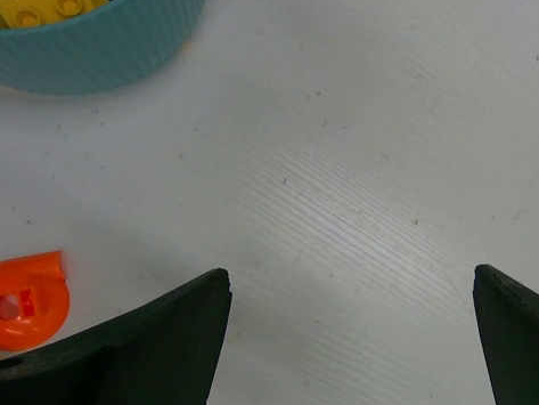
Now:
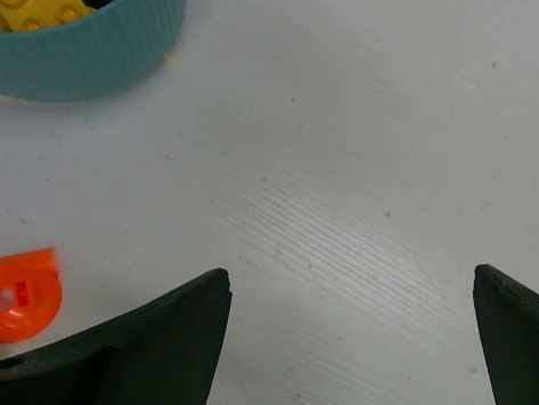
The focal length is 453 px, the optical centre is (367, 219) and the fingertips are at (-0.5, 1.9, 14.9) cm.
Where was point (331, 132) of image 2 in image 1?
[358, 131]
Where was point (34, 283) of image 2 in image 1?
[40, 290]
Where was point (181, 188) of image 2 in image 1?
[196, 189]
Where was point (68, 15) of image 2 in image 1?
[69, 7]
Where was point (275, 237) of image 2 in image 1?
[294, 244]
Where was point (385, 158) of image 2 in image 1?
[416, 160]
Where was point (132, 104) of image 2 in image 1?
[145, 96]
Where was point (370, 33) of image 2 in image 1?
[406, 20]
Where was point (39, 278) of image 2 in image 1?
[45, 285]
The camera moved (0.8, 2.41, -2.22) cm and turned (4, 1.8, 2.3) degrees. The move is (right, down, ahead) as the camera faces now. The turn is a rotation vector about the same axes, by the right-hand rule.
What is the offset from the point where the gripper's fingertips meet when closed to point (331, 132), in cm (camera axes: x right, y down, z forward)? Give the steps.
In image 1: (358, 131)
Lens distortion: small
Corrected for the turn = (358, 131) rotated by (-4, -1.8, -2.3) degrees = (341, 164)
Shift in y = 164 - 132 = 32 px
Pixels from centre = 164 - 219 = -55 px
Depth = (focal length * move down - pixels from centre * move ahead) / shift = (453 * 2.41 - (-55) * (-2.22)) / 32 = (1091.73 - 122.1) / 32 = 969.63 / 32 = 30.3 cm
Right of the camera = (x - centre x) * depth / focal length = (331 - 367) * 30.3 / 453 = -2.4 cm
Down from the camera = (y - centre y) * depth / focal length = (132 - 219) * 30.3 / 453 = -5.8 cm
From the fingertips = (right, down, depth) - fingertips = (-2.4, -5.8, 30.3) - (-0.5, 1.9, 14.9) = (-1.9, -7.7, 15.4) cm
Between the fingers? no
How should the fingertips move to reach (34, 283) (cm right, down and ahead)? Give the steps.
In image 1: (40, 290)
Lens distortion: small
Corrected for the turn = (40, 290) rotated by (-4, -1.8, -2.3) degrees = (17, 339)
Shift in y = 339 - 283 = 56 px
Pixels from centre = 339 - 219 = 120 px
Depth = (focal length * move down - pixels from centre * move ahead) / shift = (453 * 2.41 - 120 * (-2.22)) / 56 = (1091.73 - (-266.4)) / 56 = 1358.13 / 56 = 24.3 cm
Right of the camera: about -18.1 cm
Down from the camera: about 3.5 cm
From the fingertips = (right, down, depth) - fingertips = (-18.1, 3.5, 24.3) - (-0.5, 1.9, 14.9) = (-17.6, 1.6, 9.4) cm
Between the fingers? no
